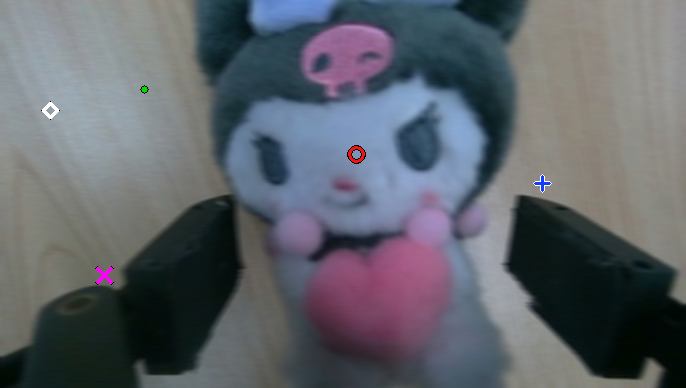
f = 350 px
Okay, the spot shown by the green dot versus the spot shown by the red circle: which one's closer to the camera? spot shown by the red circle
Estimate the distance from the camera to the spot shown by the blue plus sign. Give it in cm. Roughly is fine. 12
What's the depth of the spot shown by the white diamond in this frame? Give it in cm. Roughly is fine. 11
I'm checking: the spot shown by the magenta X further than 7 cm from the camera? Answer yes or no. Yes.
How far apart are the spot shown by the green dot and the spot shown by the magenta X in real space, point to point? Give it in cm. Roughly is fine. 6
